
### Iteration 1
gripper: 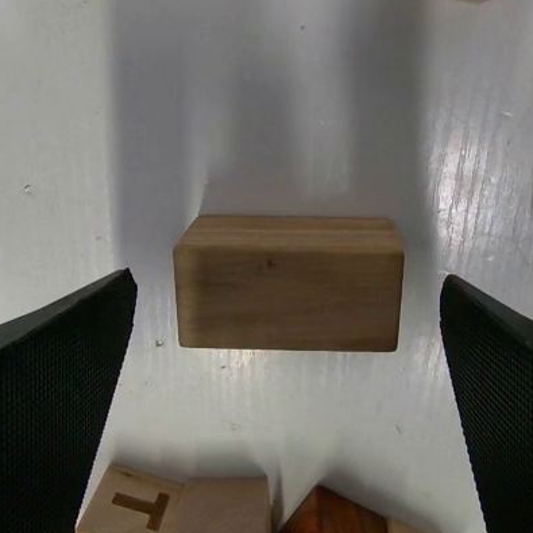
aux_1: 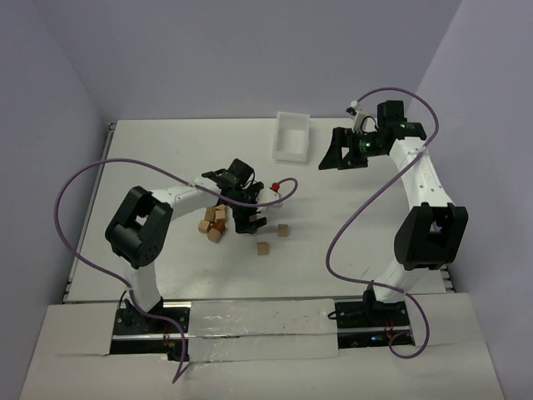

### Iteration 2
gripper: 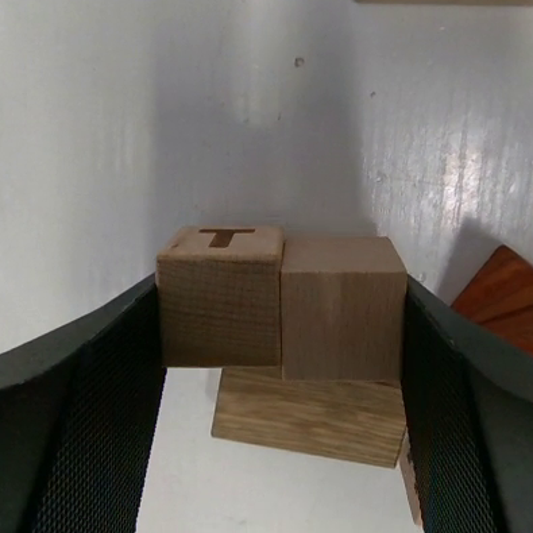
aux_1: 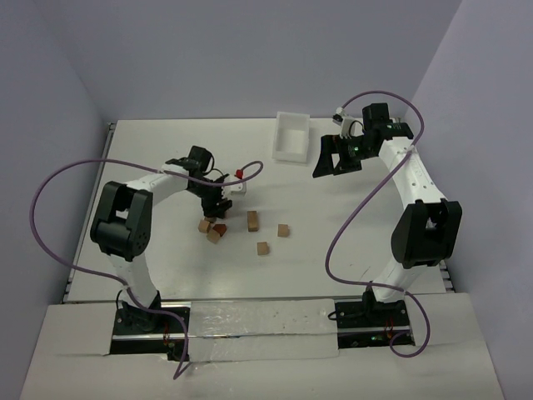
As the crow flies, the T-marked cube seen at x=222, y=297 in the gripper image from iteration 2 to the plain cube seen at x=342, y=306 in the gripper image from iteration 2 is three centimetres.
